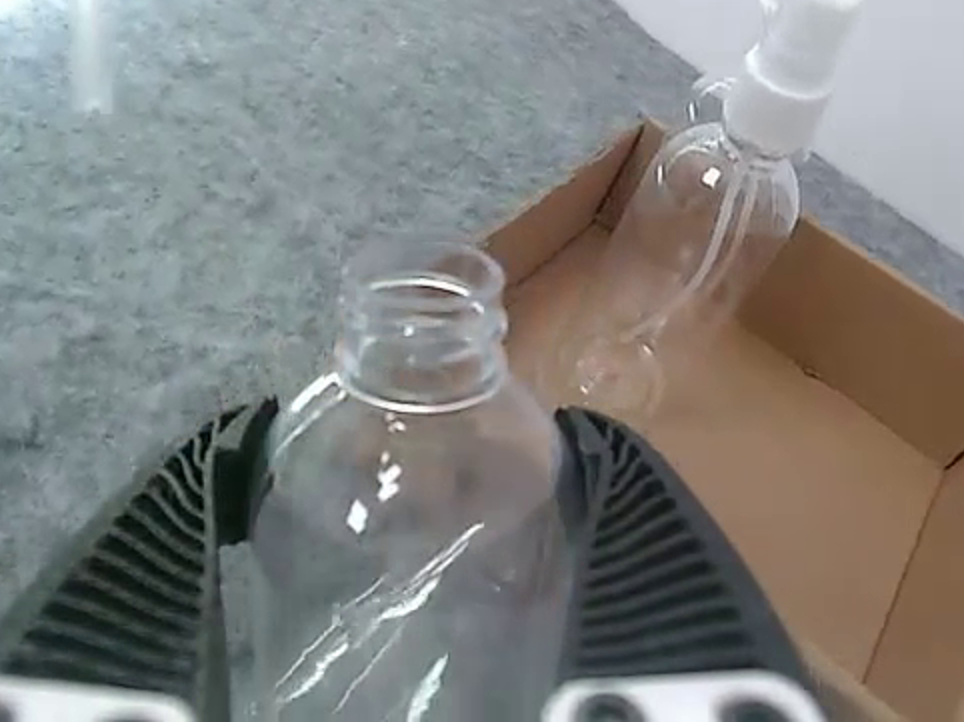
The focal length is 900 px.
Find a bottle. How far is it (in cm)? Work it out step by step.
Position in the image: (711, 213)
Opposite edges: (653, 158), (781, 243)
Apparent size = sqrt((781 - 653)**2 + (243 - 158)**2) = 154 px
Actual size ~ 4.2 cm
Depth = focal length * actual size / apparent size = 900 * 4.2 / 154 = 24.5 cm
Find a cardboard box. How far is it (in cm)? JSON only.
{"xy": [853, 431], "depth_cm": 32.1}
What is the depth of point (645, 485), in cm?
10.5
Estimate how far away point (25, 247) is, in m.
0.28
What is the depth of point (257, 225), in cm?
31.6
